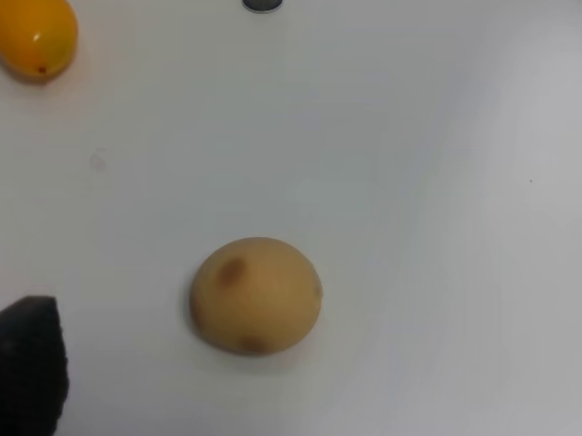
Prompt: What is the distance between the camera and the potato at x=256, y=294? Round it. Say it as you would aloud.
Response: Thirty-five centimetres

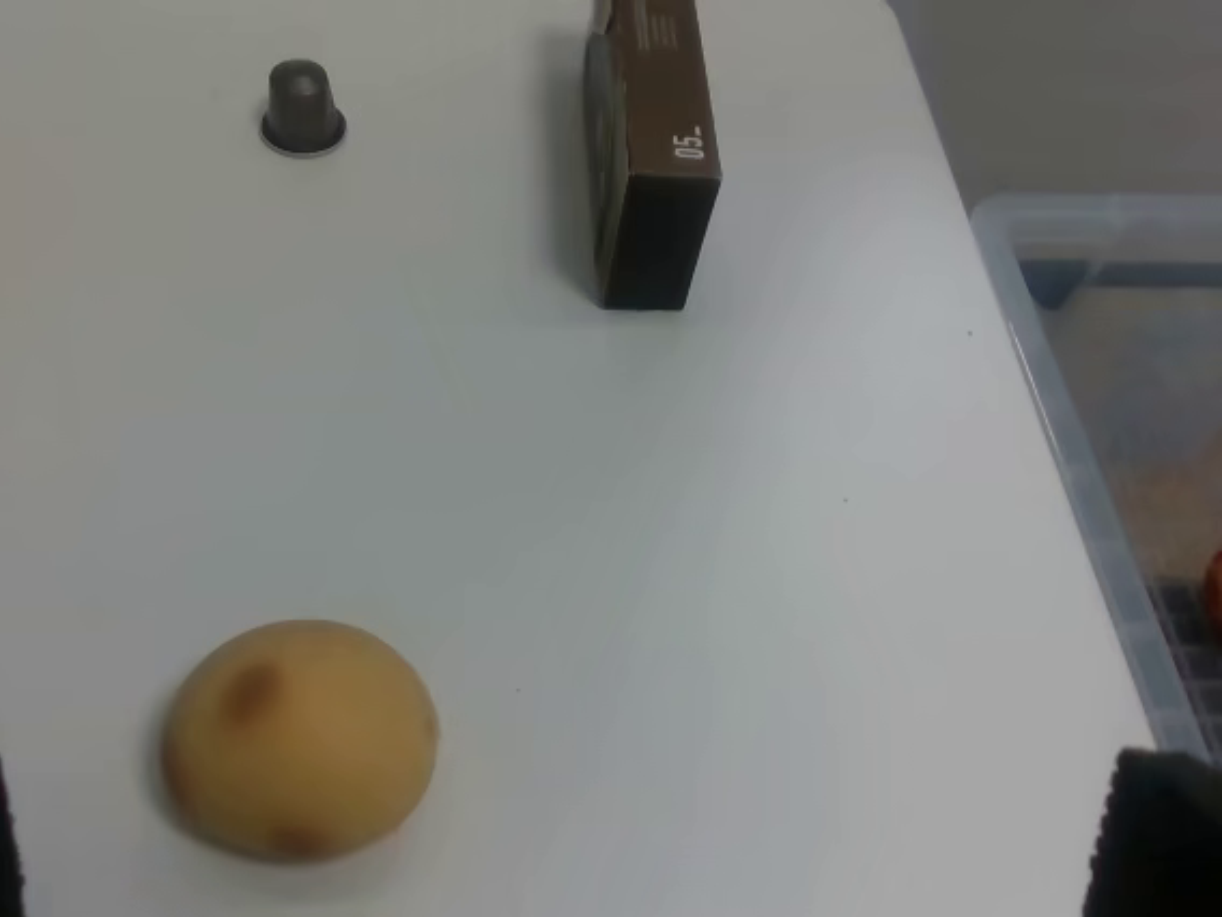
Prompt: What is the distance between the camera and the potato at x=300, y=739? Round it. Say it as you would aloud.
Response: Thirty-four centimetres

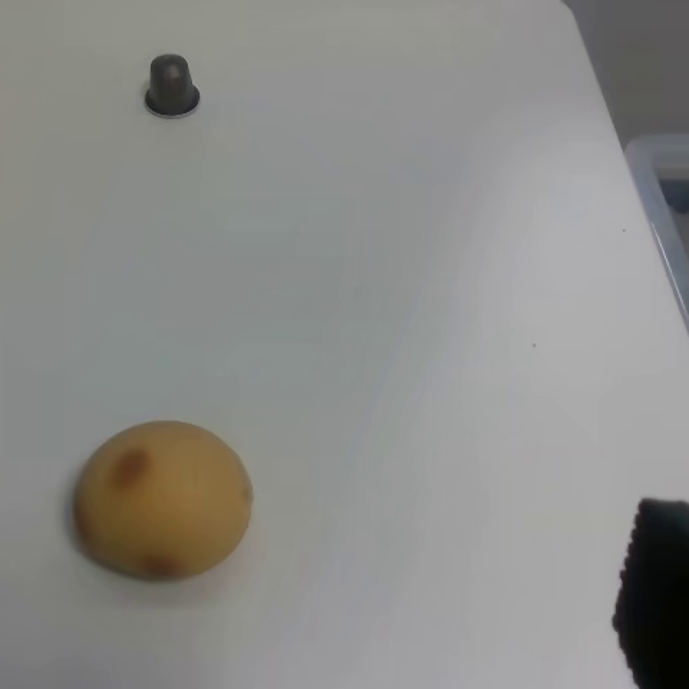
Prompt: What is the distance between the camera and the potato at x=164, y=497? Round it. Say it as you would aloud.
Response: Thirty-five centimetres

